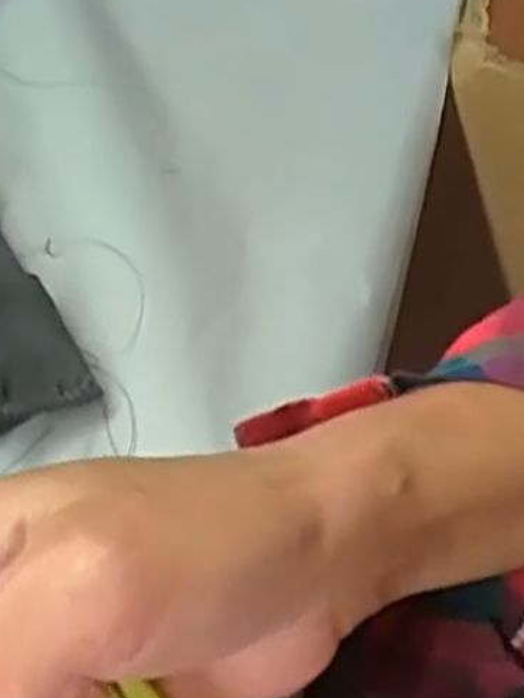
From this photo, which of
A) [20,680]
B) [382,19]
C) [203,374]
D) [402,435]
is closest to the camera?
[20,680]

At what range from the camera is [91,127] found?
40.4 centimetres

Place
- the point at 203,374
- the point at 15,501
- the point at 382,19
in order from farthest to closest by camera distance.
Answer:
the point at 382,19
the point at 203,374
the point at 15,501

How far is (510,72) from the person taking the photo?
42.3 centimetres

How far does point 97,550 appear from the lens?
0.556ft

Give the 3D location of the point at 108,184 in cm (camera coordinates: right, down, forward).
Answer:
(-5.8, -6.1, 38.8)

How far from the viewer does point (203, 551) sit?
0.594ft

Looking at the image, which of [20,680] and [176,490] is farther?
[176,490]

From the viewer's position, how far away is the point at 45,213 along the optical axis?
0.39 metres

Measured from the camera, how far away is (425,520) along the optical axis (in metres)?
0.23

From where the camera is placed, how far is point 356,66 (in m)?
0.45

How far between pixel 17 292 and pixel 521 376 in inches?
6.91

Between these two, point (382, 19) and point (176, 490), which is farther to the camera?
point (382, 19)

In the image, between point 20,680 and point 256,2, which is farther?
point 256,2

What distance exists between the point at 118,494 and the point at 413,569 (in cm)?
8.3

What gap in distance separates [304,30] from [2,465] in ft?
0.79

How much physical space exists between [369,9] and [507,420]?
0.26 m

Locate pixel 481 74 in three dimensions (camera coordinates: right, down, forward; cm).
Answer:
(8.8, -11.1, 43.1)

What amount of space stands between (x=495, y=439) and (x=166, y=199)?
189 millimetres

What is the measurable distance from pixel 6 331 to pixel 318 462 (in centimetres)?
15.4

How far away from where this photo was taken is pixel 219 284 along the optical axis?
0.36 meters

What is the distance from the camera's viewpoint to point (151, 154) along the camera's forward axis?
1.300ft

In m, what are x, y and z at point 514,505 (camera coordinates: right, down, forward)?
(0.060, 0.037, 0.244)
